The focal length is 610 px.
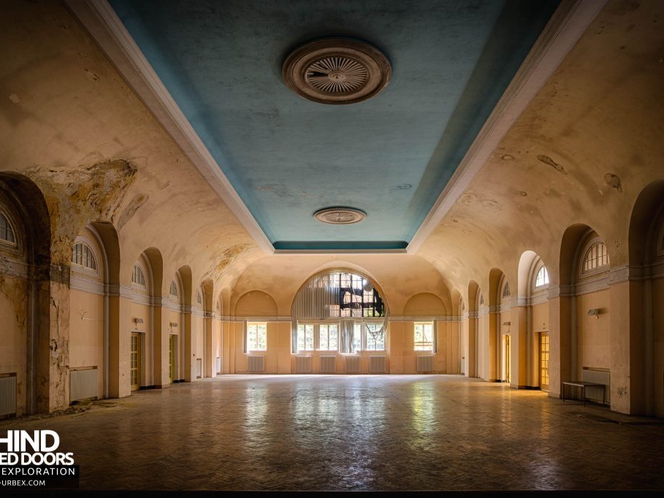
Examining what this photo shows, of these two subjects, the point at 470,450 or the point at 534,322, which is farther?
the point at 534,322

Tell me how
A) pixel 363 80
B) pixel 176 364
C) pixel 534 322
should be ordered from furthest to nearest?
pixel 176 364 → pixel 534 322 → pixel 363 80

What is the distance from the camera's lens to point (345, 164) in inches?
684

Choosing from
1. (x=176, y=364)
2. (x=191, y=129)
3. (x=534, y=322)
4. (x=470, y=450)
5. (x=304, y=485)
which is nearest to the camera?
(x=304, y=485)

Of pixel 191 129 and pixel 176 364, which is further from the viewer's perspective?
pixel 176 364

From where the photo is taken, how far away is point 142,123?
12958 millimetres

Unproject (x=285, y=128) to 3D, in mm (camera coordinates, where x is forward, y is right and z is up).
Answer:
(14409, -1083, 2826)

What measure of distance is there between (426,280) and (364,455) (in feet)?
87.7

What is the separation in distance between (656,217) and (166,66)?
36.5 ft

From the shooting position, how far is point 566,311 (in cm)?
1878

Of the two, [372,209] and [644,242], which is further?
[372,209]

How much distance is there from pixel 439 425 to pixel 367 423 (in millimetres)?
1459

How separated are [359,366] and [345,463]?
93.6ft

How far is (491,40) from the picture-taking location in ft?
33.6

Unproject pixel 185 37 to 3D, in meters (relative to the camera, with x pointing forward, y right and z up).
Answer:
(10.06, -2.42, 3.48)

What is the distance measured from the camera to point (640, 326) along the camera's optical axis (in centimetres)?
1437

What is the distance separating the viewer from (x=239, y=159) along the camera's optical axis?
16.8m

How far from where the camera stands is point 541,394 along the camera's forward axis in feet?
66.9

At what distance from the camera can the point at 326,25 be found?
9.70 m

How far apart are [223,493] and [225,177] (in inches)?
476

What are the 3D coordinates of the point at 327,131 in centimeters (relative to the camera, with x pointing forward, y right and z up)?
(1465, -11, 280)

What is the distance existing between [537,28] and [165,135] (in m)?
8.22

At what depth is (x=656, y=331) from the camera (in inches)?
553
